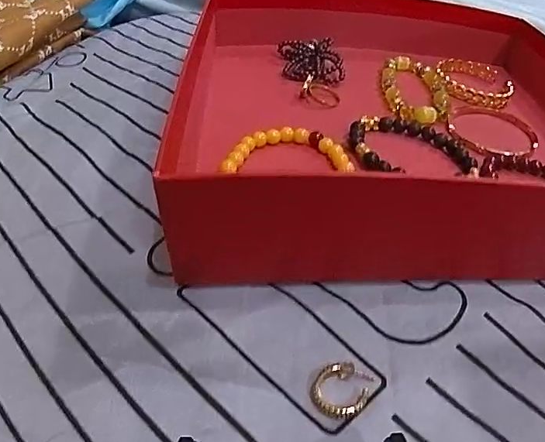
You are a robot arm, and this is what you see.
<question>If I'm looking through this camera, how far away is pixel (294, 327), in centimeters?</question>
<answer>16</answer>
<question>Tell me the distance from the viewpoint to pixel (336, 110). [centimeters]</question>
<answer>27</answer>
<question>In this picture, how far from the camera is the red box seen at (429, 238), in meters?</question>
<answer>0.15</answer>
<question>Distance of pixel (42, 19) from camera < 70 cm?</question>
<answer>Yes.</answer>
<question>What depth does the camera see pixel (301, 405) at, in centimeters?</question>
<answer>14</answer>
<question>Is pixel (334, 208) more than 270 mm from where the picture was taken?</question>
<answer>No.</answer>
